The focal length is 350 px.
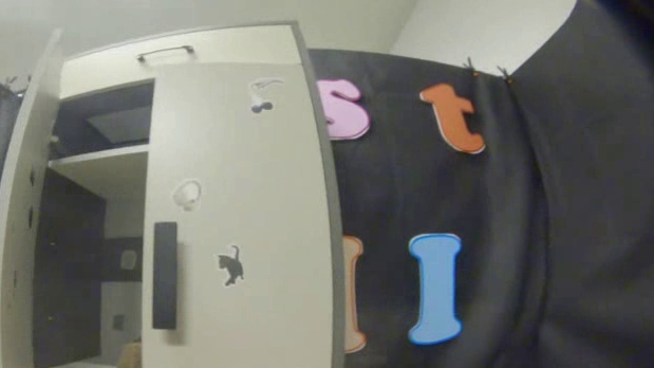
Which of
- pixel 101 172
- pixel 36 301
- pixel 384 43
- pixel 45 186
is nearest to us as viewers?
pixel 36 301

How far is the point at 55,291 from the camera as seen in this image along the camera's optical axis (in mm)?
438

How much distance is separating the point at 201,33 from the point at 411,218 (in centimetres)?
69.2

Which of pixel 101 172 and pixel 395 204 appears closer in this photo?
pixel 101 172

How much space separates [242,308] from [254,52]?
52.2 cm

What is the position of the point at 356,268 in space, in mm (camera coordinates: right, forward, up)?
(78, 809, -225)

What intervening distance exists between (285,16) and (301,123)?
1742 mm

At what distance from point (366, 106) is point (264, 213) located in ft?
2.122

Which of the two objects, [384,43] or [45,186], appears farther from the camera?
[384,43]

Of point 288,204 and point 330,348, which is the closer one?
point 330,348

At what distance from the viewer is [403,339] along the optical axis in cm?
76.3

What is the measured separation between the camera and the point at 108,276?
0.629 metres

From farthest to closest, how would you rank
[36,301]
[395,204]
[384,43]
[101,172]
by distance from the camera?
1. [384,43]
2. [395,204]
3. [101,172]
4. [36,301]

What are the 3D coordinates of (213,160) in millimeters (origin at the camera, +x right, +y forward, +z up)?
(-160, 472, 42)

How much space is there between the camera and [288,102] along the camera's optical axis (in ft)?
1.790

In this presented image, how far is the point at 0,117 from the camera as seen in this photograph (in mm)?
688

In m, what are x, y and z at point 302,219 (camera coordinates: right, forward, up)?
(-0.034, 0.466, -0.055)

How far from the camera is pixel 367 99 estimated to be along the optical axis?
3.271 ft

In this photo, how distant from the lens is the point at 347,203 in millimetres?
865

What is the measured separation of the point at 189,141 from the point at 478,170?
815 millimetres

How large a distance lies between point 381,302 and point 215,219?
1.741 ft

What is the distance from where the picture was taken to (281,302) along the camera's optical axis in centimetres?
41.3

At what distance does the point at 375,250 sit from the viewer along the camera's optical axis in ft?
2.728
